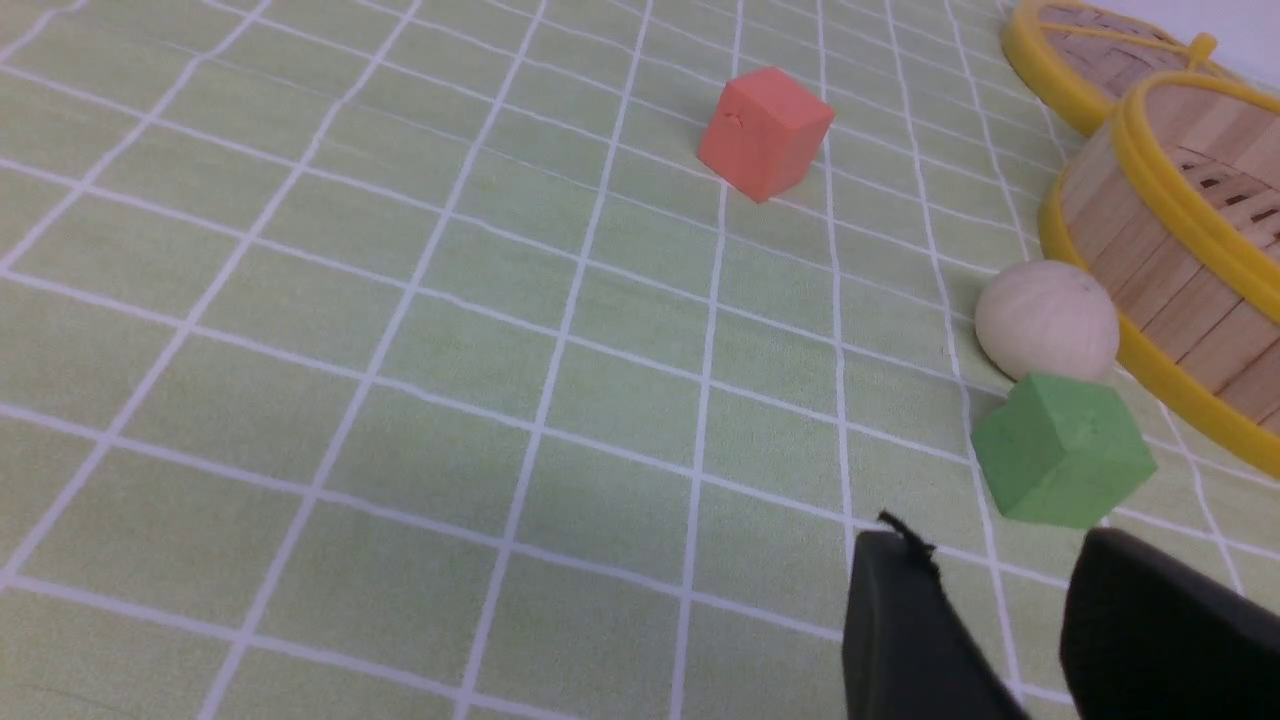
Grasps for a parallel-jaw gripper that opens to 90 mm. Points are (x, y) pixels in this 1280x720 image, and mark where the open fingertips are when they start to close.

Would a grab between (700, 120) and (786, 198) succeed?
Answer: Yes

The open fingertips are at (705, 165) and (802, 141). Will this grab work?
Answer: Yes

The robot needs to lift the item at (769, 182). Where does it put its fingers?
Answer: [[706, 114], [809, 192]]

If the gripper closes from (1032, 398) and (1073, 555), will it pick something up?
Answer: Yes

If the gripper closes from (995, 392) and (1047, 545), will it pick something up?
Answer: Yes

